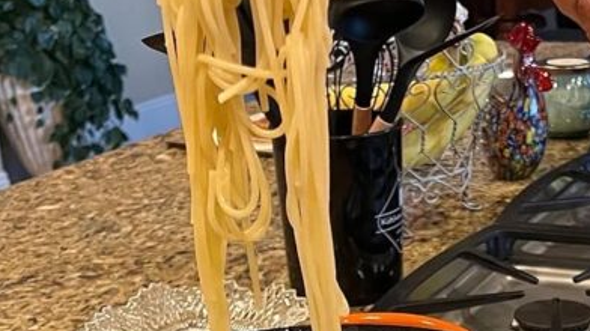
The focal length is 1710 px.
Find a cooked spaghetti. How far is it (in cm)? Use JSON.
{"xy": [223, 122], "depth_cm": 87.2}
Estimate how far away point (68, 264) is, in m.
1.36
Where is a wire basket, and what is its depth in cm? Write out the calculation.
Position in the image: (446, 128)
Edge pixels: (425, 202), (467, 56)
Apparent size = √((467 − 425)² + (202 − 56)²) = 152 px
Real size ≈ 12.8 cm
Depth = focal length × real size ÷ apparent size = 1710 × 12.8 ÷ 152 = 144.0 cm
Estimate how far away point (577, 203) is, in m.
1.40
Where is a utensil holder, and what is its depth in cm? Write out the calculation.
Position in the image: (357, 211)
Edge pixels: (351, 112), (360, 306)
Apparent size = √((360 − 351)² + (306 − 112)²) = 194 px
Real size ≈ 13.8 cm
Depth = focal length × real size ÷ apparent size = 1710 × 13.8 ÷ 194 = 121.6 cm
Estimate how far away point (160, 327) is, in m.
1.16
